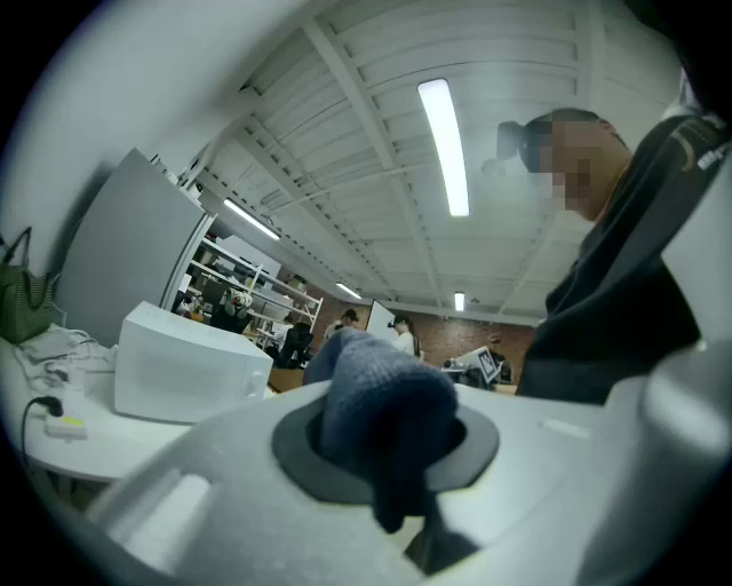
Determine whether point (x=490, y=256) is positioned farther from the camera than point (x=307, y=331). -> no
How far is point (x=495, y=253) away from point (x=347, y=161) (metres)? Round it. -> I'd say 2.4 m.
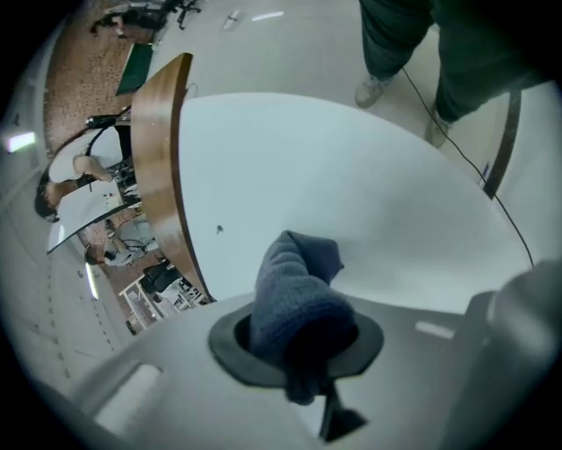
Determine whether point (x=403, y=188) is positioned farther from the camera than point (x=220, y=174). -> no
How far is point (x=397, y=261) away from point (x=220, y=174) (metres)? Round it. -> I'd say 0.2 m.
